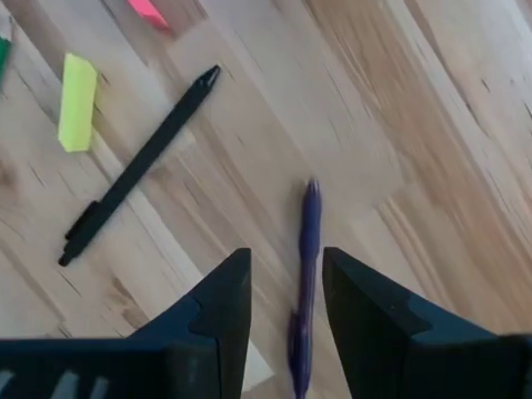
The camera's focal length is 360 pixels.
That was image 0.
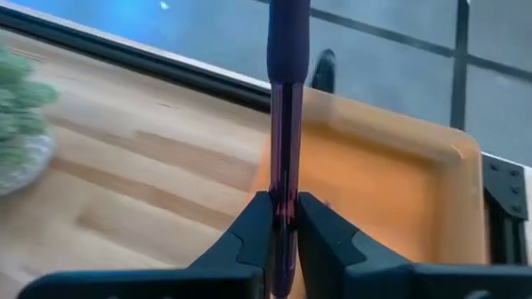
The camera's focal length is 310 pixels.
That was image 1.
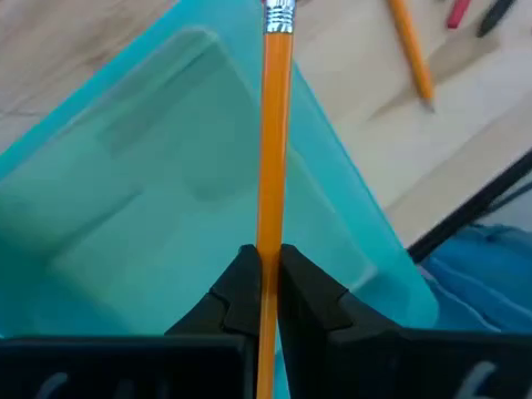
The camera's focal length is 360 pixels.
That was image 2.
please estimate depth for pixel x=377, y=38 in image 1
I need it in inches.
around 67.6 inches
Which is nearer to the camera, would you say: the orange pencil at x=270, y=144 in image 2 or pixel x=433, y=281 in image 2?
the orange pencil at x=270, y=144 in image 2
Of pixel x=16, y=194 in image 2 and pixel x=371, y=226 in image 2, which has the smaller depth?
pixel x=16, y=194 in image 2
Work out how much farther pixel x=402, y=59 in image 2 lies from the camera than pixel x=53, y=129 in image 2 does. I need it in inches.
around 2.5 inches
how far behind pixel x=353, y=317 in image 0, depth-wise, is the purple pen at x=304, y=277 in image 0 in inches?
around 5.0 inches
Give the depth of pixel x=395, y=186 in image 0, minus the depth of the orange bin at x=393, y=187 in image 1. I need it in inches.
-4.9 inches
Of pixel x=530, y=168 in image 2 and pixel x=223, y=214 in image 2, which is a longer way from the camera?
pixel x=530, y=168 in image 2
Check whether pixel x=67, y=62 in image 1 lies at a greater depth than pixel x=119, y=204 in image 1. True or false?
true
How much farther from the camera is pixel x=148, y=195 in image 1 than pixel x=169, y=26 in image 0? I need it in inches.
4.2 inches
